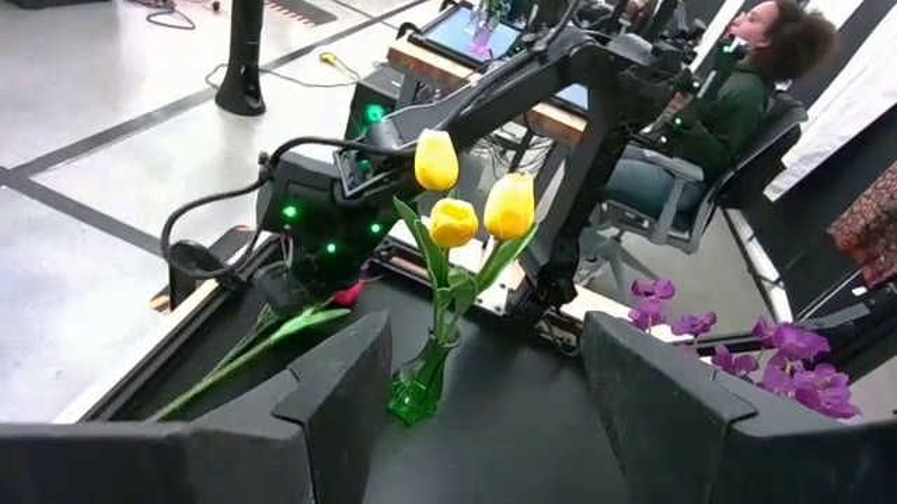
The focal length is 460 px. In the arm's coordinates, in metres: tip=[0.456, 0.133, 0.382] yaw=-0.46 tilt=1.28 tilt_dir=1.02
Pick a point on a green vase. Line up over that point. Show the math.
Green vase: pixel (415, 398)
Where the gripper would land: below the picture
Gap right in the picture ≈ 0.057 m
Gap up in the picture ≈ 0.228 m
Picture right, in the arm's axes = (cos(yaw), sin(yaw)) = (cos(-0.46), sin(-0.46)) = (0.896, -0.444)
Picture up, in the arm's axes = (-sin(yaw), cos(yaw)) = (0.444, 0.896)
Move = gap right * picture right + gap up * picture up = 0.057 * (0.896, -0.444) + 0.228 * (0.444, 0.896) = (0.152, 0.179) m
Goal = tip + move = (0.456, 0.133) + (0.152, 0.179) = (0.608, 0.312) m
Length of the move = sqrt(0.152^2 + 0.179^2) = 0.235 m
Lined up already (within 0.02 m)? 0.235 >= 0.02, so no
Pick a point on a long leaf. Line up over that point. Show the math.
Long leaf: pixel (512, 247)
Where the gripper would land: below the picture
Gap right in the picture ≈ 0.062 m
Gap up in the picture ≈ 0.183 m
Picture right, in the arm's axes = (cos(yaw), sin(yaw)) = (cos(-0.46), sin(-0.46)) = (0.896, -0.444)
Picture up, in the arm's axes = (-sin(yaw), cos(yaw)) = (0.444, 0.896)
Move = gap right * picture right + gap up * picture up = 0.062 * (0.896, -0.444) + 0.183 * (0.444, 0.896) = (0.137, 0.136) m
Goal = tip + move = (0.456, 0.133) + (0.137, 0.136) = (0.593, 0.269) m
Length of the move = sqrt(0.137^2 + 0.136^2) = 0.193 m
Lined up already (within 0.02 m)? 0.193 >= 0.02, so no
